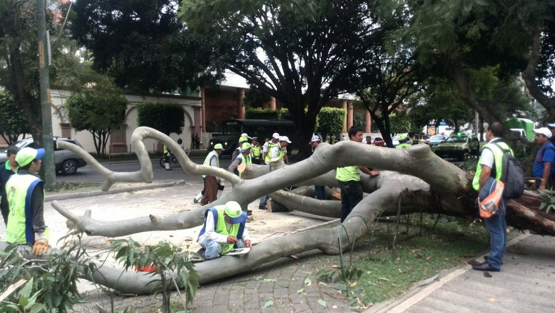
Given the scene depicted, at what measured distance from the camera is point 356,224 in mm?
5973

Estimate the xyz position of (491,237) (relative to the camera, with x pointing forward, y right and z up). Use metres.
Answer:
(5.24, 2.50, -0.95)

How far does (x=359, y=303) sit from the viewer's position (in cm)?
432

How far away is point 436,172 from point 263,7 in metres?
12.4

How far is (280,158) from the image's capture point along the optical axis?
30.8 feet

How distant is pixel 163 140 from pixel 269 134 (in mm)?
24092

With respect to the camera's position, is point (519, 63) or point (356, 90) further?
point (356, 90)

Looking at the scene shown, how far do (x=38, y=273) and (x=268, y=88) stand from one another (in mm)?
19816

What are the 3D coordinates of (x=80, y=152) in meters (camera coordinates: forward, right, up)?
(4.84, -2.13, 0.05)

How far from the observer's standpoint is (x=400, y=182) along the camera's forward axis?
671 cm

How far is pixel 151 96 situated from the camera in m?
32.5

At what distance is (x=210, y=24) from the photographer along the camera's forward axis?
49.3 feet

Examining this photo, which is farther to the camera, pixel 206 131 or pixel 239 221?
pixel 206 131

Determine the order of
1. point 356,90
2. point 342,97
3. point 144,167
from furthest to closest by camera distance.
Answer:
point 342,97 → point 356,90 → point 144,167

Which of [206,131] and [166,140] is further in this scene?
[206,131]

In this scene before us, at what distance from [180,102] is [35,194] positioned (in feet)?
103

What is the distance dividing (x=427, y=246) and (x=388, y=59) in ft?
58.4

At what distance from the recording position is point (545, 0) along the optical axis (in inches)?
412

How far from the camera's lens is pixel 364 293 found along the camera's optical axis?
452cm

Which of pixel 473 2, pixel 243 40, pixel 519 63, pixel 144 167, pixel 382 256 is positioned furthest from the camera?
pixel 243 40

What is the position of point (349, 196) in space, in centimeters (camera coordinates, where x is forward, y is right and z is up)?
(679, 109, -60)

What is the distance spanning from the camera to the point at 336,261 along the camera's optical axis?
557cm

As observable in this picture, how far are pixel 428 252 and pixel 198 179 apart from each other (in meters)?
11.6
